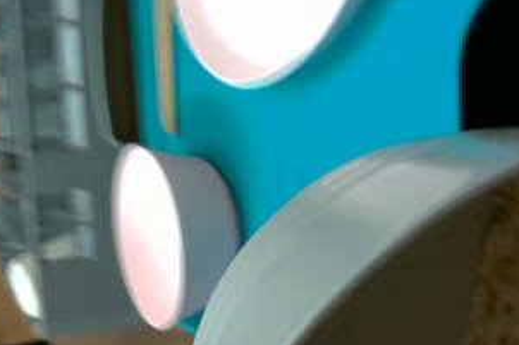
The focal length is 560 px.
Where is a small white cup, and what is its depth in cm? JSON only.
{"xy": [177, 227], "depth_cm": 31.7}
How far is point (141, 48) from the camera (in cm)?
43.8
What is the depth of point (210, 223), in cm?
33.0
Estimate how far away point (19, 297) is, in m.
0.511
